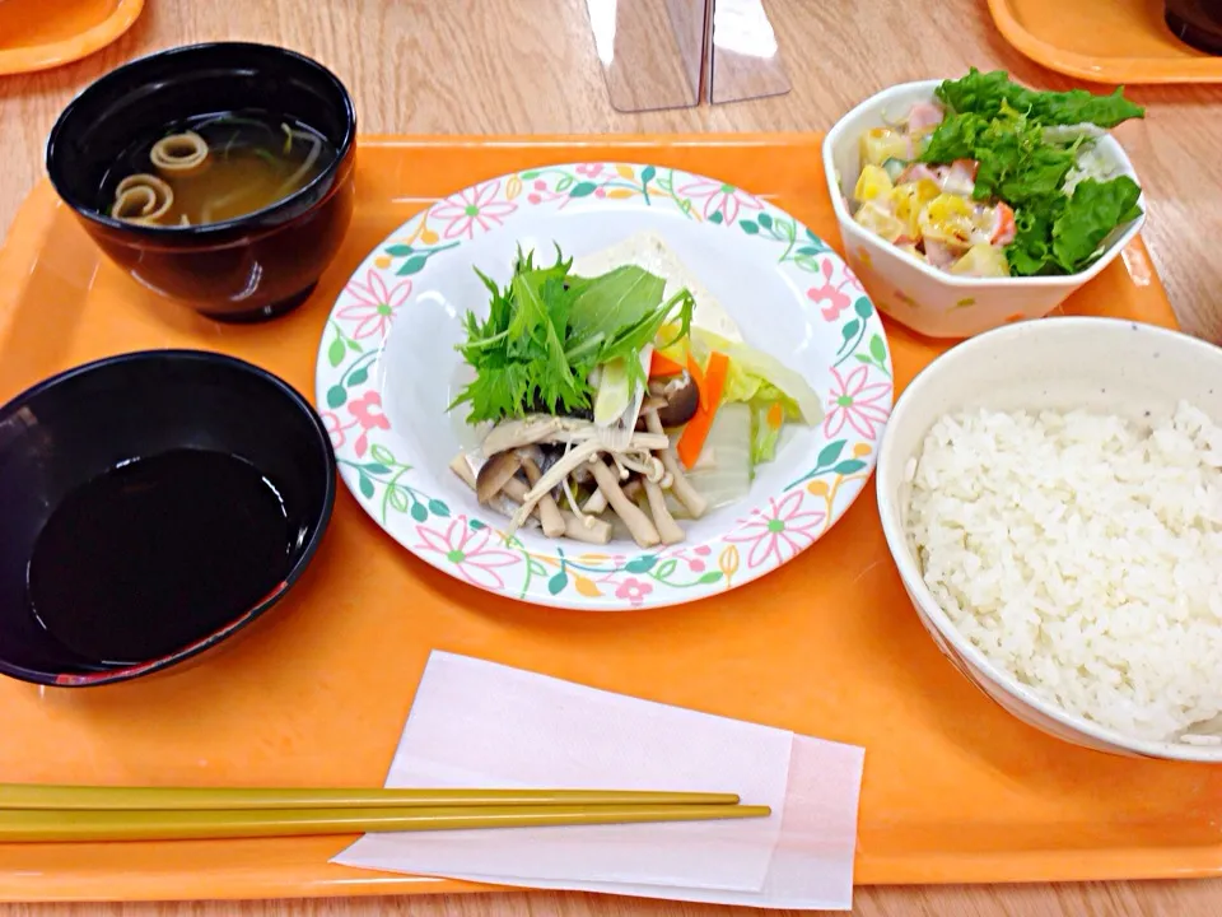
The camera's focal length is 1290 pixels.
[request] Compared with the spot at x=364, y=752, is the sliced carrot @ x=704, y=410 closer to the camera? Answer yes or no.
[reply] no
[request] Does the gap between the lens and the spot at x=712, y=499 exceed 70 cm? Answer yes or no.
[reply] no
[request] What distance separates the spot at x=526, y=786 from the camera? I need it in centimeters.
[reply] 44 cm
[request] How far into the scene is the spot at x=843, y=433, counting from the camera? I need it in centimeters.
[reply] 50 cm
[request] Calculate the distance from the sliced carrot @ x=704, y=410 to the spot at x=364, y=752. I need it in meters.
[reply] 0.19 m
